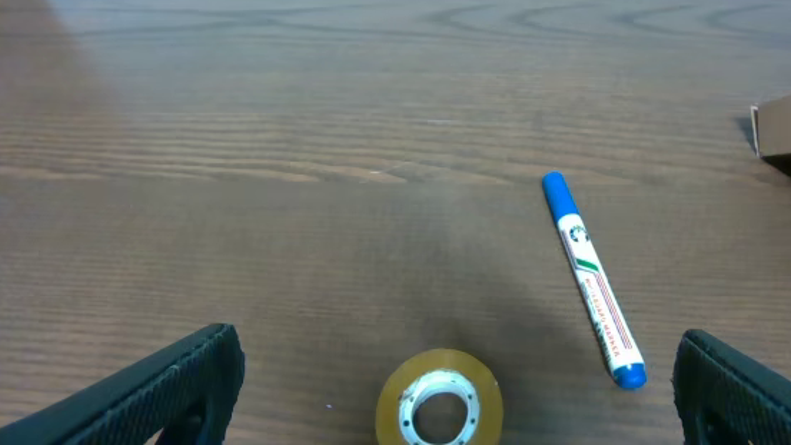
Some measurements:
* **the tape roll near <442, 371> forward separation from the fingertips along the tool axis (centimeters):** 8.6
* **the marker near <614, 336> left or right of hand:** right
* **fingertips to the marker near <614, 336> along approach axis (centimeters):** 10.3
* **left-right and up-down from the tool axis to the tape roll near <442, 371> (centimeters; positive means left and up):** (0.5, -9.9)
